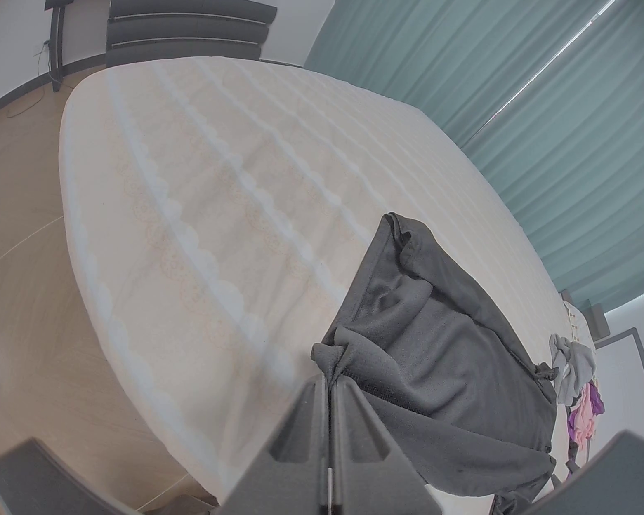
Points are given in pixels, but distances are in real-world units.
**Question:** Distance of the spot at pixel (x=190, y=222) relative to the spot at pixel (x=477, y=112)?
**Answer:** About 171.6 centimeters.

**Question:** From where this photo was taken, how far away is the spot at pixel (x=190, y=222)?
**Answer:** About 15.0 centimeters.

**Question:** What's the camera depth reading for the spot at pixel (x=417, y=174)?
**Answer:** About 39.7 centimeters.

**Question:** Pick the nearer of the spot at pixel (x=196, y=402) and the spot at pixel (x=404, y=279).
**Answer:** The spot at pixel (x=196, y=402).

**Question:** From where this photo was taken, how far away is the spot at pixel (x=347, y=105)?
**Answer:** About 44.1 centimeters.

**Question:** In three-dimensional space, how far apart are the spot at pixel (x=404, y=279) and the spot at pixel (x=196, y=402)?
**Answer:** About 20.1 centimeters.

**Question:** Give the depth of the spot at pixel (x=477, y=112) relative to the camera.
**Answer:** About 104.8 centimeters.

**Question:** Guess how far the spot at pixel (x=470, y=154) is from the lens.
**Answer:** About 121.7 centimeters.

